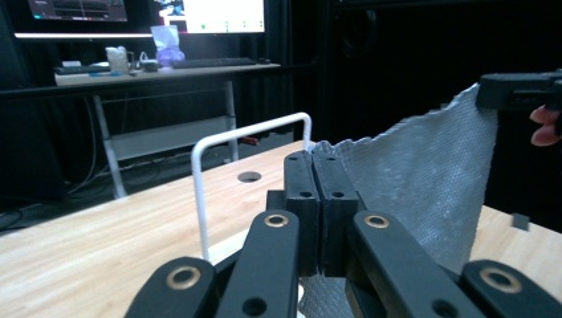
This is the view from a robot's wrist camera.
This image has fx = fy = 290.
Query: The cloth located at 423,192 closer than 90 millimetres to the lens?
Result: nope
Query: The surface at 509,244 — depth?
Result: Estimated at 417 millimetres.
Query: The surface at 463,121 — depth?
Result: I'd estimate 216 millimetres.
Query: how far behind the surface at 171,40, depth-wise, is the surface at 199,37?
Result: Around 275 millimetres deeper.
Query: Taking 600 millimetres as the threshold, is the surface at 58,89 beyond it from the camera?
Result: yep
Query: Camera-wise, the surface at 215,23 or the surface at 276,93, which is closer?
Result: Going with the surface at 215,23.
